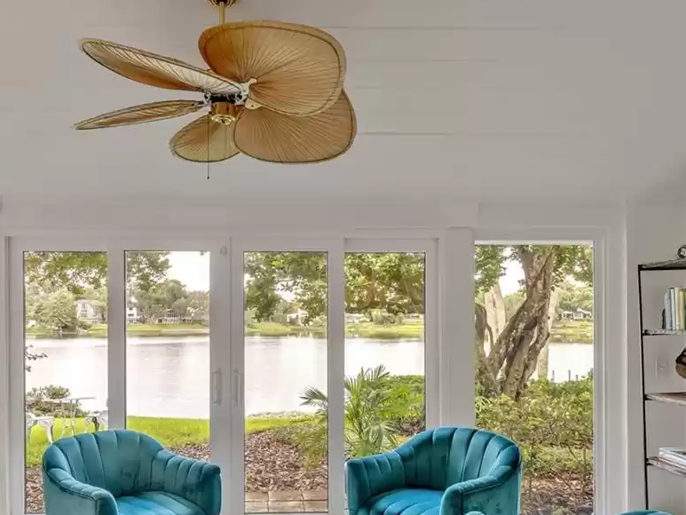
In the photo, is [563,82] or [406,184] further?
[406,184]

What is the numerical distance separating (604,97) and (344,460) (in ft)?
8.03

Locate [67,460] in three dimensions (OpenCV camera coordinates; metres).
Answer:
(-1.43, 1.05, 2.98)

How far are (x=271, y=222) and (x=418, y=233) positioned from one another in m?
0.93

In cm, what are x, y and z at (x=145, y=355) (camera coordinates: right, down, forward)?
(-124, 62, 372)

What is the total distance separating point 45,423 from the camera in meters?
3.61

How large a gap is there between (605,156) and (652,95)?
1.83 ft

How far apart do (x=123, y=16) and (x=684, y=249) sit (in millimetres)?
3066

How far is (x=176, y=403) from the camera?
12.2 ft

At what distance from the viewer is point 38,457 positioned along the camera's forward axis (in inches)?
142

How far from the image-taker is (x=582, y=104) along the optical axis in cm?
313

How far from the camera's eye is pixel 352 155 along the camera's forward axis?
11.3ft

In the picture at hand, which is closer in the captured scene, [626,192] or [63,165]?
[63,165]

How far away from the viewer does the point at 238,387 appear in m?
3.74

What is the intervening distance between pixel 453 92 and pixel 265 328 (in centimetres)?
175

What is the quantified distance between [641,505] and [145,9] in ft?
12.8

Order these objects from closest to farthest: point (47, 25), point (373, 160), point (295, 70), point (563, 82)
1. point (295, 70)
2. point (47, 25)
3. point (563, 82)
4. point (373, 160)

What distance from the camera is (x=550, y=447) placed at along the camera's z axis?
407cm

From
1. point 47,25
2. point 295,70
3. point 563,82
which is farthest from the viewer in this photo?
point 563,82

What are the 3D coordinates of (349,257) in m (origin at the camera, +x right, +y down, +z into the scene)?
(0.02, 0.01, 3.96)

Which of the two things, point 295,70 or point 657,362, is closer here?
point 295,70

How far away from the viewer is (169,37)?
2431 mm

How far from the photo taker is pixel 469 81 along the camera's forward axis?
9.55ft
